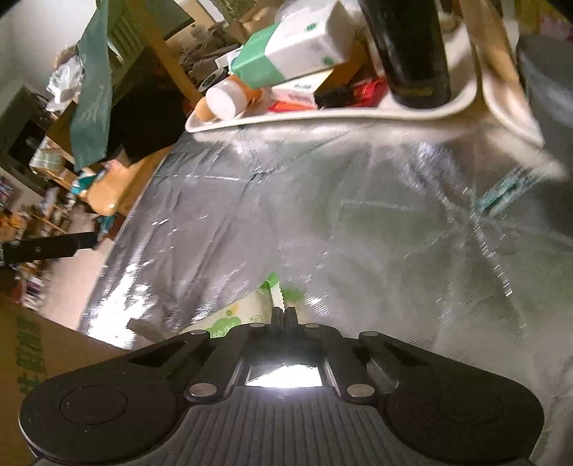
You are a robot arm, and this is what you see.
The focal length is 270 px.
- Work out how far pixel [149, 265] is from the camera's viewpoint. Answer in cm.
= 30.7
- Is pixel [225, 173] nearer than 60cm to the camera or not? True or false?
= True
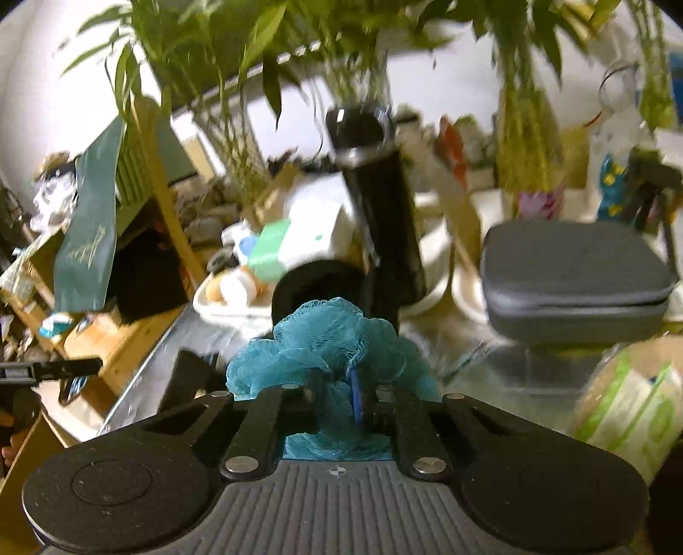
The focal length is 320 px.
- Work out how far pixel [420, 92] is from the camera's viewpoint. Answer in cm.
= 77.2
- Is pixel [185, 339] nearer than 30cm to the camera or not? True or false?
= False
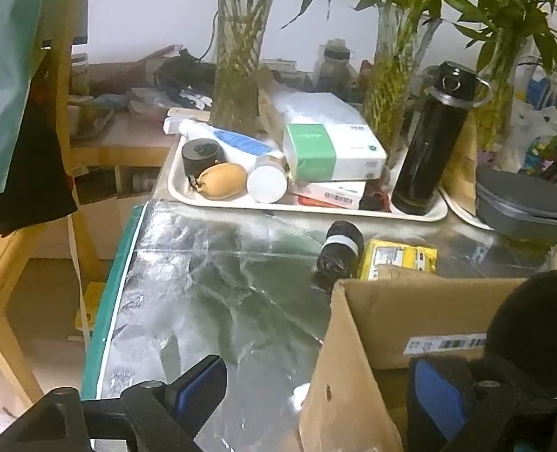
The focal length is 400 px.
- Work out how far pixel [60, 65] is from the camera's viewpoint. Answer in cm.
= 59.8
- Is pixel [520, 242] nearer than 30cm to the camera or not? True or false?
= False
